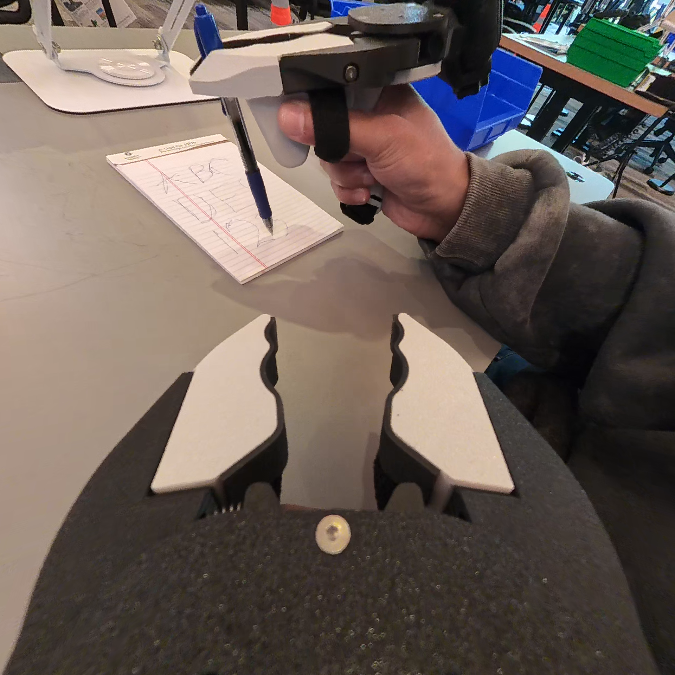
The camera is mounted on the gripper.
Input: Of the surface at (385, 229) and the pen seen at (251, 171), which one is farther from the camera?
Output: the surface at (385, 229)
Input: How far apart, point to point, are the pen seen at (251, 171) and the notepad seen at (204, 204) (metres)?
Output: 0.089 metres
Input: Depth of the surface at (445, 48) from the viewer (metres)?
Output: 0.153 metres
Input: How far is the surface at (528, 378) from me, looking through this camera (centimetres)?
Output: 29.7 centimetres
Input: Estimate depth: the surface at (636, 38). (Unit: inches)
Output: 41.4 inches
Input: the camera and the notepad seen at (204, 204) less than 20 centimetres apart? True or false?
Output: false
